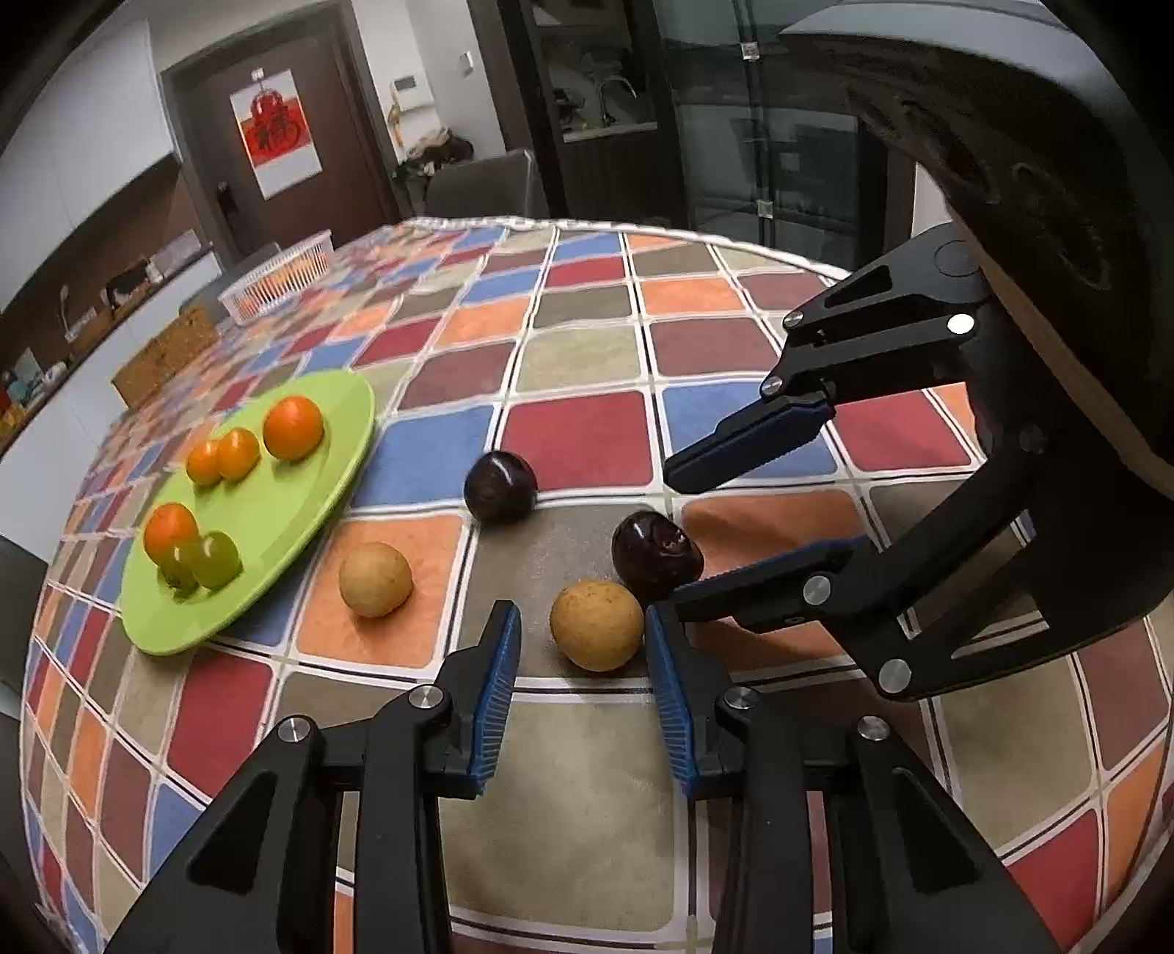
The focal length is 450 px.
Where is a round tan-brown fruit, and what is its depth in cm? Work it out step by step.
Location: (596, 621)
Edges: (596, 580), (596, 671)
Apparent size = 671 - 580 = 91 px
Real size ≈ 2.5 cm
Distance = focal length · real size / apparent size = 450 · 2.5 / 91 = 12.4 cm
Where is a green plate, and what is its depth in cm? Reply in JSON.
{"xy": [271, 514], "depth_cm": 20.3}
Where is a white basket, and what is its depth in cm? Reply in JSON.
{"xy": [263, 289], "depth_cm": 59.9}
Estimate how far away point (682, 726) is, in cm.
7.3
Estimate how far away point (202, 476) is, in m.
0.226
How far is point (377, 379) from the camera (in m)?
0.286
